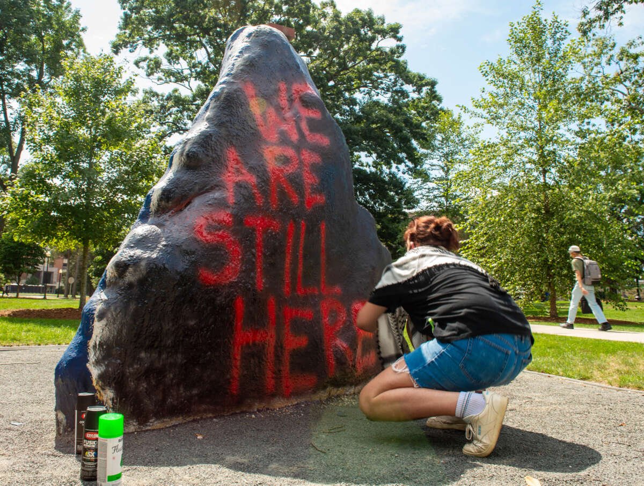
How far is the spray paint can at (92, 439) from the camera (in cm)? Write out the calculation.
Endpoints: (97, 405), (85, 481)
True size ≈ 35.2 cm
Size in the image = √((97 − 85)² + (481 − 405)²) = 77 px
Focal length ≈ 500 px
Distance = focal length × true size ÷ size in the image = 500 × 35.2 ÷ 77 = 228.6 cm
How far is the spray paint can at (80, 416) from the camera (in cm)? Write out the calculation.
Endpoints: (85, 392), (79, 454)
True size ≈ 34.4 cm
Size in the image = √((85 − 79)² + (454 − 392)²) = 62 px
Distance = focal length × true size ÷ size in the image = 500 × 34.4 ÷ 62 = 277.4 cm
